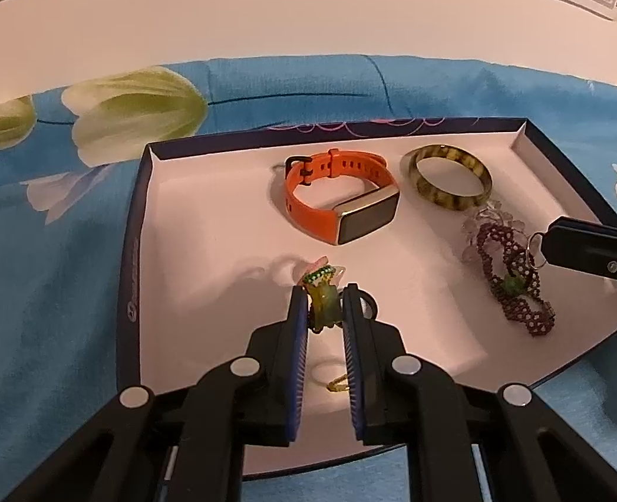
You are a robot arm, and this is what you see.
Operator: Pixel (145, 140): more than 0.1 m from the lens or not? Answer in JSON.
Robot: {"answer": true}
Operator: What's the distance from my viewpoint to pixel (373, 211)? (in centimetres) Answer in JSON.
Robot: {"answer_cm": 19.2}
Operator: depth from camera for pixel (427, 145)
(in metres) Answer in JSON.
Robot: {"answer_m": 0.248}
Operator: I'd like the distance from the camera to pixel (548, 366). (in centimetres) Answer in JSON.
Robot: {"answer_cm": 15.4}
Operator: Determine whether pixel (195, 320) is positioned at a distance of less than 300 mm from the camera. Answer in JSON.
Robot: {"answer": true}
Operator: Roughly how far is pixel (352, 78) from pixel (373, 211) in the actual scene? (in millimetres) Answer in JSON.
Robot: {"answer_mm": 143}
